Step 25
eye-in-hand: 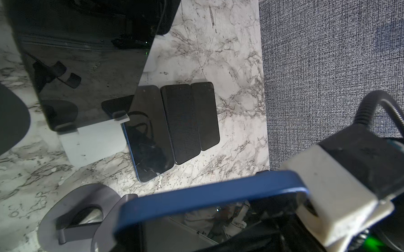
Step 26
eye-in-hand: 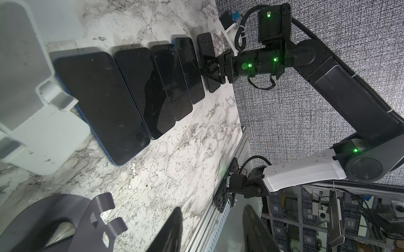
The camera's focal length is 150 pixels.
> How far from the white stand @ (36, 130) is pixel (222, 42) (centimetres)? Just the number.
54.8
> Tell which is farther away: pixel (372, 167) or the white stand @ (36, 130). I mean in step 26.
pixel (372, 167)
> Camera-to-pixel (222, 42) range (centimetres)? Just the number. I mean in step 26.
56.1
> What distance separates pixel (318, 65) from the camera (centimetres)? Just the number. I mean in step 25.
51.8
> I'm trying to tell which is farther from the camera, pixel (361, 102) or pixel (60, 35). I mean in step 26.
pixel (361, 102)
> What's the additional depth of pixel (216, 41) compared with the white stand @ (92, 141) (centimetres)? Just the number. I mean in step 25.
18.4
